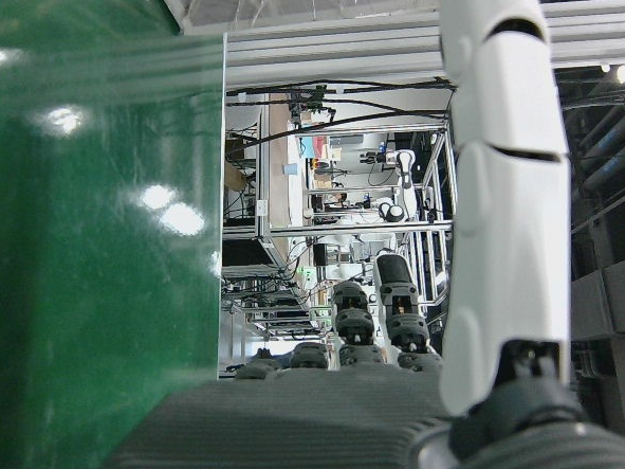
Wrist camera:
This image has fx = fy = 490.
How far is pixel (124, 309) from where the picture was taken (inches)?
8.5
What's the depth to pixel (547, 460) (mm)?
69
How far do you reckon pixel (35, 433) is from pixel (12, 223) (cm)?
6.6
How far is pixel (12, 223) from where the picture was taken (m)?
0.146
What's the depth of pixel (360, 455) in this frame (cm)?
8.6
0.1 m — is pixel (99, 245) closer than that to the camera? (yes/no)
no
